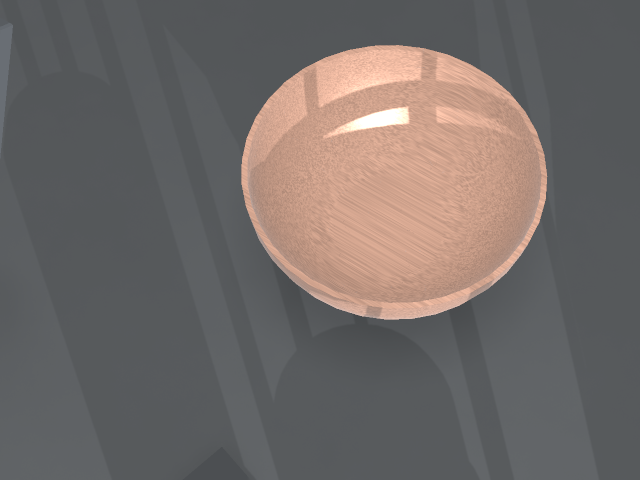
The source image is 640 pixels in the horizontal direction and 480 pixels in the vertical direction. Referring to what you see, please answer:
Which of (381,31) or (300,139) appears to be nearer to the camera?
(300,139)

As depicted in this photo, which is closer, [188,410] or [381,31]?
[188,410]

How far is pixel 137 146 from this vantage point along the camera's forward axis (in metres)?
0.65

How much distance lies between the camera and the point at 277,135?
1.989 ft

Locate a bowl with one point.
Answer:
[393, 181]

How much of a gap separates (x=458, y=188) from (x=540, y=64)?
0.11 m

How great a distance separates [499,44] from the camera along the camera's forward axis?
686 millimetres

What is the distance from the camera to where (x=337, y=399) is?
22.86 inches

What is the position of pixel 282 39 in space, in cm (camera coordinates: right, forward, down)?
(-2.4, 68.9, -12.7)

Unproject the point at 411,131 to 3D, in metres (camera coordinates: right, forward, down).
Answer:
(0.053, 0.637, -0.063)

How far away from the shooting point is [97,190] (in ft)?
2.10

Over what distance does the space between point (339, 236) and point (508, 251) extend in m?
0.10

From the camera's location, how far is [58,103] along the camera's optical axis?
0.67 meters

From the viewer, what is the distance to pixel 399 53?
23.85 inches

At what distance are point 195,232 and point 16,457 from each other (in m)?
0.16

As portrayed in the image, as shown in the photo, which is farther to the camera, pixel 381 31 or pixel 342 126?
pixel 381 31

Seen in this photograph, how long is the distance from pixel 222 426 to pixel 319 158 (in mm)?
164

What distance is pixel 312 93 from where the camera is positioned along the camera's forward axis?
2.009 feet
